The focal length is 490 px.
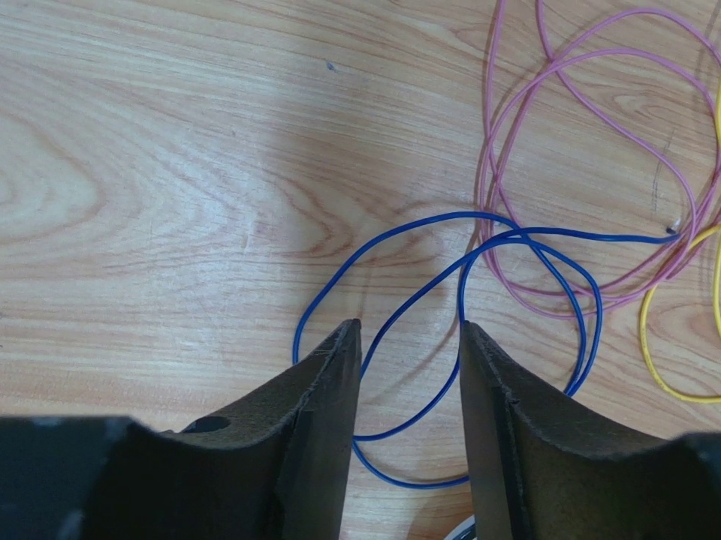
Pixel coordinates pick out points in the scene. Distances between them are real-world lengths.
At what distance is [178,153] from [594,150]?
0.411 ft

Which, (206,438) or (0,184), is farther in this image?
(0,184)

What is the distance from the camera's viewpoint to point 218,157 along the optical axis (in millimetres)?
143

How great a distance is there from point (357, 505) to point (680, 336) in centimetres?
14.2

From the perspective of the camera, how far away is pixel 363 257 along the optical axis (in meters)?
0.16

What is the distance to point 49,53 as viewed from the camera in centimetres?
13.2

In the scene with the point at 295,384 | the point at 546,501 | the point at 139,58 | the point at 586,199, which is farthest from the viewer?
the point at 586,199

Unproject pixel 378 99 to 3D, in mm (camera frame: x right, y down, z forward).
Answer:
(6, -49, 140)

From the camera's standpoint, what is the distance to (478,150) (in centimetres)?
14.7

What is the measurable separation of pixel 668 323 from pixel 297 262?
0.14 metres

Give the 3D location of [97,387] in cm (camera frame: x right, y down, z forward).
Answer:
(-8.4, 3.8, 16.6)

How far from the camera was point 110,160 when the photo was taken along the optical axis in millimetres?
142

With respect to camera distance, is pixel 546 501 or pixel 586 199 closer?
pixel 546 501

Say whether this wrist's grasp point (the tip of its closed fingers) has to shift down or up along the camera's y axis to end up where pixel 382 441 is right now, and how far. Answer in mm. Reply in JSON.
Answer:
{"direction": "down", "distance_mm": 44}

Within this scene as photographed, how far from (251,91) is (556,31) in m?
0.09

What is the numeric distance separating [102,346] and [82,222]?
40mm

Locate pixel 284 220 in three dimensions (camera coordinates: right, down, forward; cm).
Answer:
(-2.3, -1.5, 15.1)

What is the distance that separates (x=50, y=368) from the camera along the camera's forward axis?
162 millimetres

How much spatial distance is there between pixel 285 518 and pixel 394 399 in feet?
0.38

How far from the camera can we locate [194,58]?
0.13m

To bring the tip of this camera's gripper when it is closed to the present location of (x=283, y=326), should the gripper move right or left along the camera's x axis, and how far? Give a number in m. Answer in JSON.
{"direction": "left", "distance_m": 0.040}

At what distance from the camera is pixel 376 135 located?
0.14 m

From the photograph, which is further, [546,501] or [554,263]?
[554,263]

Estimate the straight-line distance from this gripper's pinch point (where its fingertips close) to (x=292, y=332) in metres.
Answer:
0.04

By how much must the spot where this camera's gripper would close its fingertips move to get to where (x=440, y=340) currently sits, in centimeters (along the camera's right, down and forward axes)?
(1.3, 0.4, 2.0)

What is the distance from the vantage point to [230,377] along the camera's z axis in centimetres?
16.8

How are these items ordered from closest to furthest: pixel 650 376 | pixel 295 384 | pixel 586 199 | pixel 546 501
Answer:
1. pixel 546 501
2. pixel 295 384
3. pixel 586 199
4. pixel 650 376
